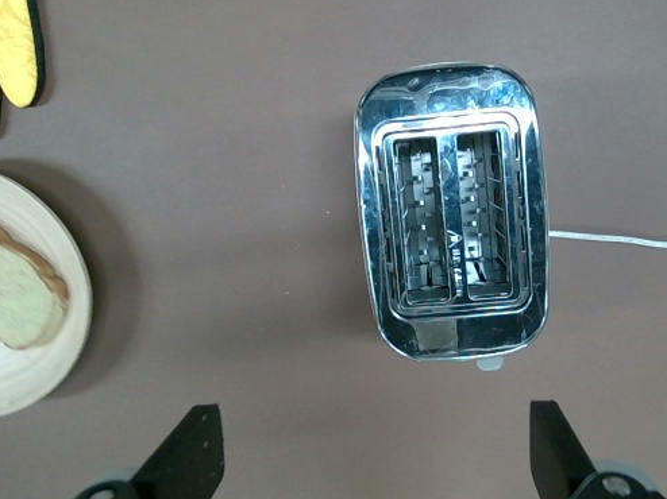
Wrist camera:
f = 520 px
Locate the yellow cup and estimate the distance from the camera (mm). There isn't a yellow cup in this view.
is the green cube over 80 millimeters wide I can't tell, because I don't see any green cube.
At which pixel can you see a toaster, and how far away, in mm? (x=450, y=227), 437 millimeters
